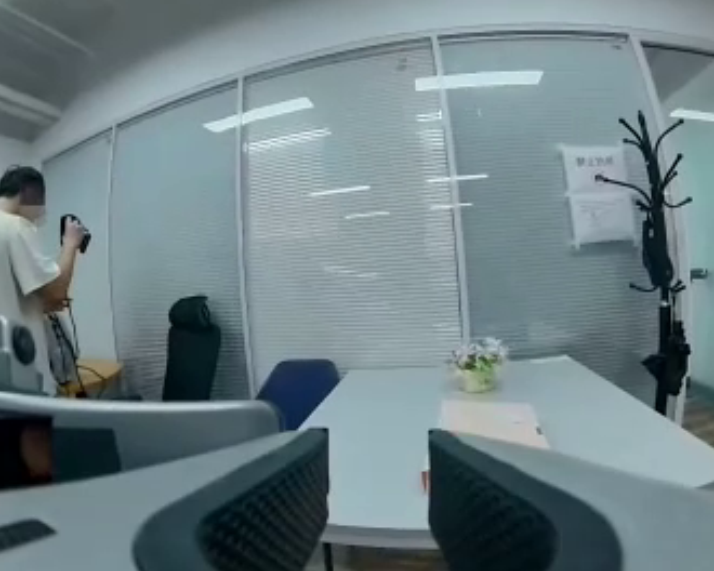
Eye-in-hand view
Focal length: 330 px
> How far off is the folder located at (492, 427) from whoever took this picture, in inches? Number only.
26.0
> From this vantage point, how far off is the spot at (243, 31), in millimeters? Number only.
1647
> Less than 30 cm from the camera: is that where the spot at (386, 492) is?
no
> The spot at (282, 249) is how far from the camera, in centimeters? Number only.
159.3
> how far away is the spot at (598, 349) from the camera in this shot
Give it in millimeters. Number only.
1259
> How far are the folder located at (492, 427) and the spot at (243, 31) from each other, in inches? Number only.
92.4
